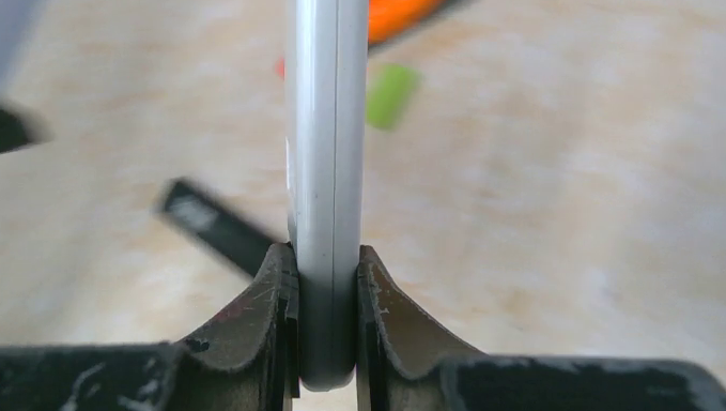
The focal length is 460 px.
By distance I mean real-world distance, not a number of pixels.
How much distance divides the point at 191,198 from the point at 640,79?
1.194 ft

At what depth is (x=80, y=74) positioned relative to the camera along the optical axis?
1.745 ft

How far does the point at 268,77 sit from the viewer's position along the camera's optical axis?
1.403 ft

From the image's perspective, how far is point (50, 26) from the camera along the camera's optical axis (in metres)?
0.577

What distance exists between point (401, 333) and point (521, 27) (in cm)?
33.2

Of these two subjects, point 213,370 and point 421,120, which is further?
point 421,120

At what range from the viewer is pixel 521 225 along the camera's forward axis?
32.2 cm

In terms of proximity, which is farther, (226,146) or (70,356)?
(226,146)

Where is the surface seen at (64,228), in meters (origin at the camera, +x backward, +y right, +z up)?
(-0.485, -0.323, -0.025)

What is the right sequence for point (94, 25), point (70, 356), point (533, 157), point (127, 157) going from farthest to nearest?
point (94, 25) > point (127, 157) > point (533, 157) > point (70, 356)

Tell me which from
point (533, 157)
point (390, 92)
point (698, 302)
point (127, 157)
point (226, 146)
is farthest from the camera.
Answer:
point (127, 157)

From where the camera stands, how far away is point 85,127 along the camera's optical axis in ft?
1.666

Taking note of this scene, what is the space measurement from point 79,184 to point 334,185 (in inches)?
19.10

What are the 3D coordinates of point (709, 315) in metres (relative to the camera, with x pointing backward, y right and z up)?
(-0.275, 0.200, -0.063)

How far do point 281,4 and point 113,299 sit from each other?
0.329 metres

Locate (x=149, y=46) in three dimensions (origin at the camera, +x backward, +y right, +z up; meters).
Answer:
(-0.499, -0.239, 0.177)

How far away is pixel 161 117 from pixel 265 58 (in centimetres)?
13.0

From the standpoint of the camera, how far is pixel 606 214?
30.5 centimetres

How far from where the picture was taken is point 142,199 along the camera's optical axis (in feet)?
1.484

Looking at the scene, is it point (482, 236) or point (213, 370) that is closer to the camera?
point (213, 370)

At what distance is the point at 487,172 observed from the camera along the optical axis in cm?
33.7

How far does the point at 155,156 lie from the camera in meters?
0.459

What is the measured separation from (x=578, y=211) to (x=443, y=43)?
16.7cm
